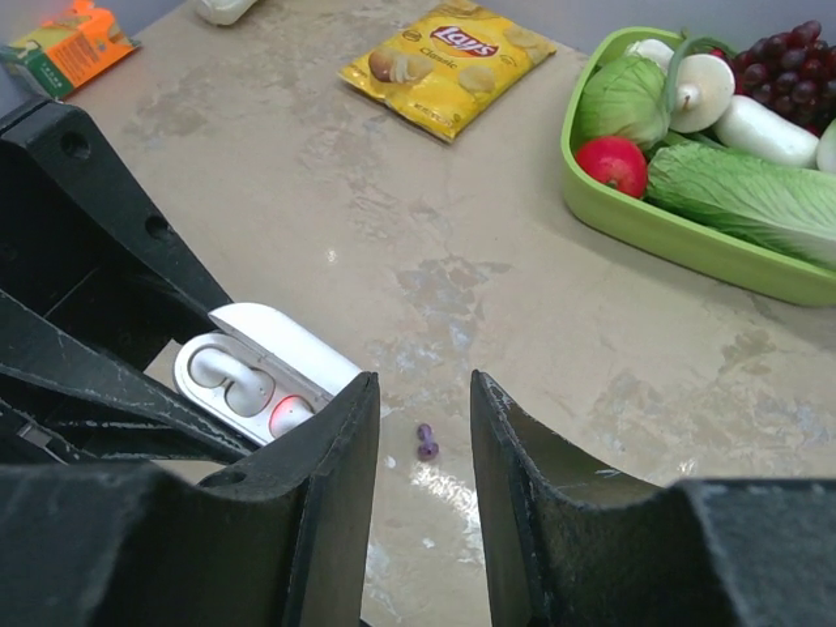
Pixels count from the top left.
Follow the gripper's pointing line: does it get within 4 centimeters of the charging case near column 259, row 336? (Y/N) N
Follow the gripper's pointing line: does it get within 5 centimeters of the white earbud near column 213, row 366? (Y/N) N
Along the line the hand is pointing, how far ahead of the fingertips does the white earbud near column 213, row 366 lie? 1.1 centimeters
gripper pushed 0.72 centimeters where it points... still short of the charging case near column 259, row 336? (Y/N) Y
